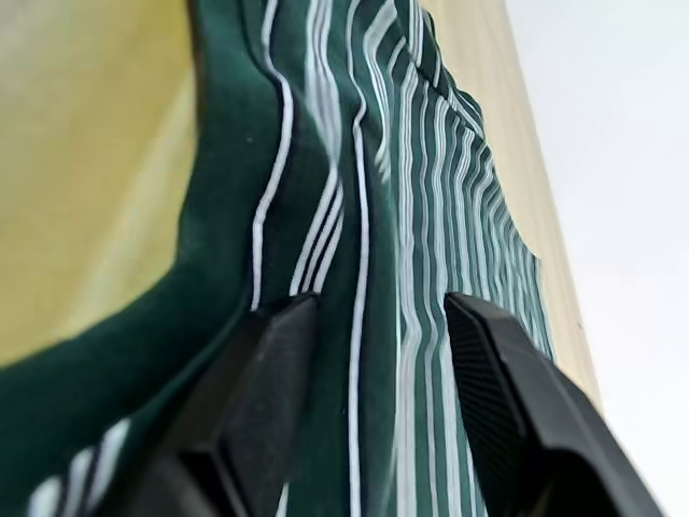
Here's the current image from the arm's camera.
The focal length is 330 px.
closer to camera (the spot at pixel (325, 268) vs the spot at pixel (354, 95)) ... The spot at pixel (325, 268).
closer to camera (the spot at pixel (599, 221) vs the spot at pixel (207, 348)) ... The spot at pixel (207, 348).
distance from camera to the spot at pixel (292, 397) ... 3 inches.
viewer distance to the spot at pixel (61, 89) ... 3 inches.
